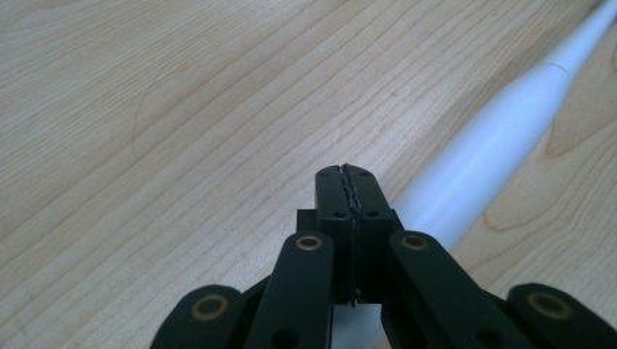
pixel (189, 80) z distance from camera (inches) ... 5.9
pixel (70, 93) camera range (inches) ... 5.9
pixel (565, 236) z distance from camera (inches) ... 4.7
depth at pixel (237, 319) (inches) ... 2.1
